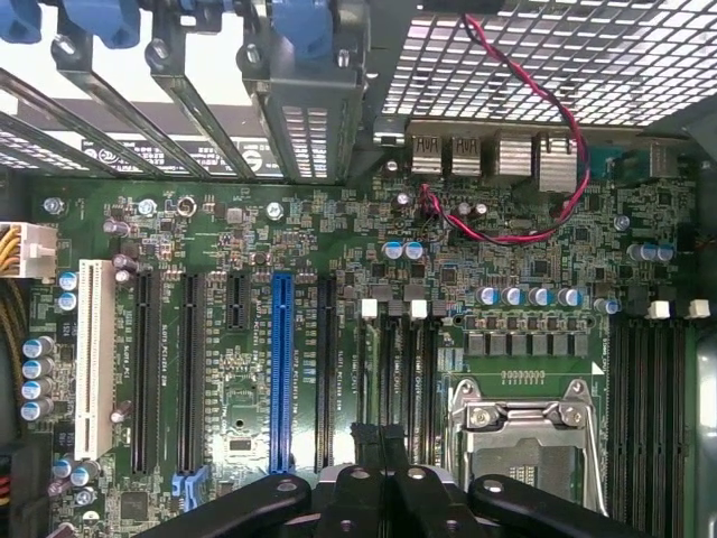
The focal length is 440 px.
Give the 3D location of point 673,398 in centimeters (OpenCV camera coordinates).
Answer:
(15.9, 6.3, 22.0)

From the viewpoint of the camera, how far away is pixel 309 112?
0.119 m

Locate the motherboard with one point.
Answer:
(469, 244)

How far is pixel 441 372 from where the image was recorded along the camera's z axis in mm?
215

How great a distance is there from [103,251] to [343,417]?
137 millimetres

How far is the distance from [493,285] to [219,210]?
13.7cm

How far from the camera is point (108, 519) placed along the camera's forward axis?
0.203m

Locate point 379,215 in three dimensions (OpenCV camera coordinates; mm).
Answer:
(10, -28, 214)

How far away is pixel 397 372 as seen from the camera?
8.34 inches

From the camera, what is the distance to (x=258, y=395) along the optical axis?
209 mm

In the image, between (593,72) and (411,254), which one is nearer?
(593,72)

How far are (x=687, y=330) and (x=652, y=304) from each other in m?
0.034

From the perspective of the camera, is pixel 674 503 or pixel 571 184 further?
pixel 674 503

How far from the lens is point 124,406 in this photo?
7.87 inches

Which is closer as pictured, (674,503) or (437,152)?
(437,152)

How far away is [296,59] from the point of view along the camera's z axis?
100 millimetres

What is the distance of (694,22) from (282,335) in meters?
0.177

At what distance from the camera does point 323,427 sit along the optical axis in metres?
0.209
